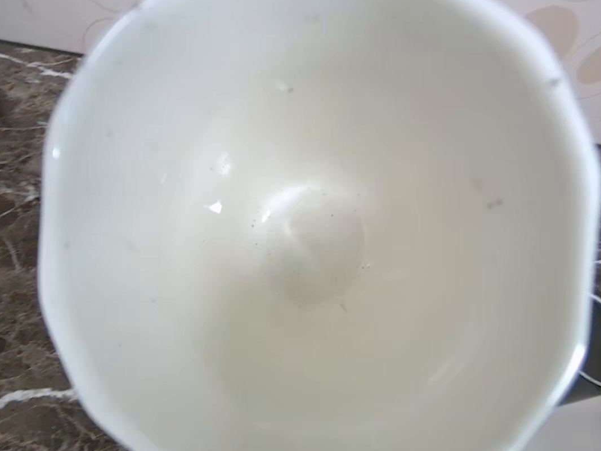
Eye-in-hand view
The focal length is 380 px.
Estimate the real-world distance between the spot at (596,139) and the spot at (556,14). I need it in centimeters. Around 25.8 cm.
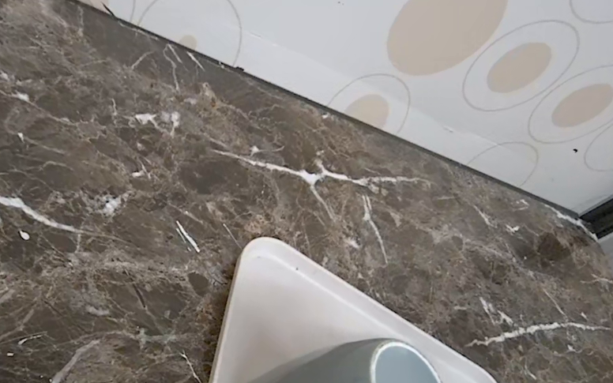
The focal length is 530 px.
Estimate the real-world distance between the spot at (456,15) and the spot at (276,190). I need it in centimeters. Around 25.6 cm.
